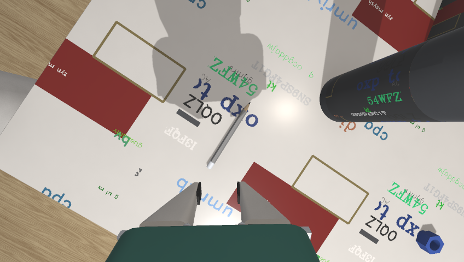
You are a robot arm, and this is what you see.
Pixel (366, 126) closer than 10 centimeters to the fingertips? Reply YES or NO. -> NO.
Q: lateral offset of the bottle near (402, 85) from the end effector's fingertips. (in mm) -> 143 millimeters to the right.
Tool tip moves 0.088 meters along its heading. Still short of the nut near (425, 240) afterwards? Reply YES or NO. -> NO.
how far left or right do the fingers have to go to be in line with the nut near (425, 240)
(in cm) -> 29.3 centimeters to the right.
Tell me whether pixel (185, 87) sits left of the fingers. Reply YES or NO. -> YES.
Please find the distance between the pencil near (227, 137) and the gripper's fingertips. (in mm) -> ~85 millimeters.
